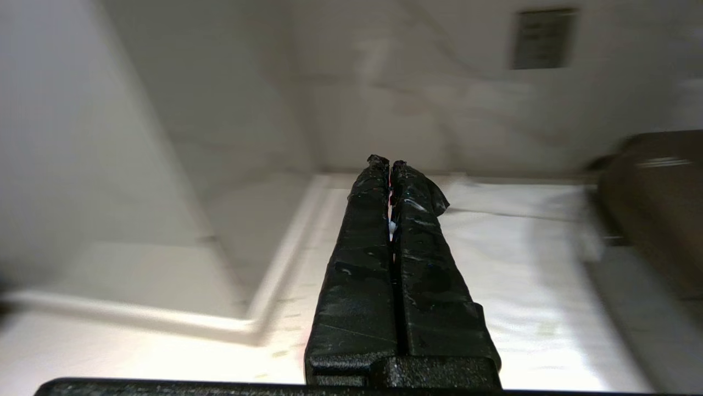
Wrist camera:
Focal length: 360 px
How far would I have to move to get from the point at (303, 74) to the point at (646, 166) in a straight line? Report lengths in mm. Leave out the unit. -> 565
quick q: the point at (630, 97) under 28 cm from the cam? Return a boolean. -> False
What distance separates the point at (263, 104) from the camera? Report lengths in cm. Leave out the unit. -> 55.0
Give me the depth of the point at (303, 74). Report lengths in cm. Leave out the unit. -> 70.4
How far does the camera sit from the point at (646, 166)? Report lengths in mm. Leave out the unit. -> 448
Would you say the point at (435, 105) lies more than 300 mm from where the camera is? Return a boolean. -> True
